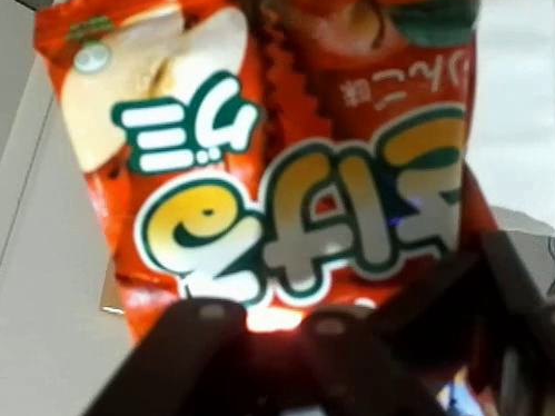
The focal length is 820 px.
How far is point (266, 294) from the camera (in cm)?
15.6
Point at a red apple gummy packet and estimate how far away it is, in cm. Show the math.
Location: (261, 72)
Edge pixels: (87, 183), (474, 76)
Apparent span = √((474 − 87)² + (183 − 76)²) = 402 px
Actual span ≈ 7.3 cm
Depth = focal length × actual span / apparent span = 820 × 7.3 / 402 = 14.9 cm
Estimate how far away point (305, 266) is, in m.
0.16
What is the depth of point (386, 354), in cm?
11.5
